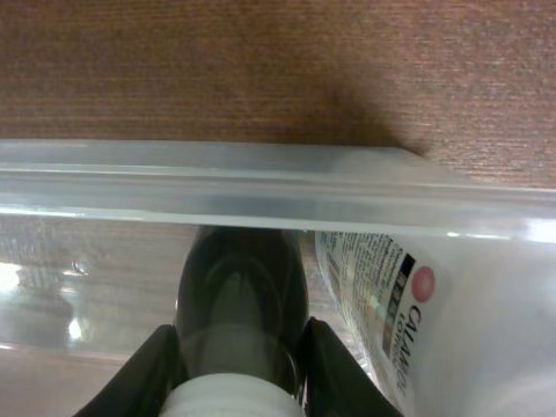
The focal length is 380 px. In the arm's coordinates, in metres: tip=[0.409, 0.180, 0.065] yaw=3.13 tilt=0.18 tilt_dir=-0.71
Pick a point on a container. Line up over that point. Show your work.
Container: at (27, 233)
Spot straight below the gripper: (250, 235)
Gap right in the picture ~ -0.109 m
Gap up in the picture ~ -0.006 m
Picture right, in the arm's axes = (cos(yaw), sin(yaw)) = (cos(3.13), sin(3.13)) = (-1.000, 0.012)
Picture up, in the arm's axes = (-sin(yaw), cos(yaw)) = (-0.012, -1.000)
Move = gap right * picture right + gap up * picture up = -0.109 * (-1.000, 0.012) + (-0.006) * (-0.012, -1.000) = (0.109, 0.005) m
Target = tip + move = (0.409, 0.180) + (0.109, 0.005) = (0.518, 0.185) m
Length of the move = sqrt(0.109**2 + 0.005**2) = 0.109 m
Lined up to begin with (within 0.02 m)? 0.109 >= 0.02, so no
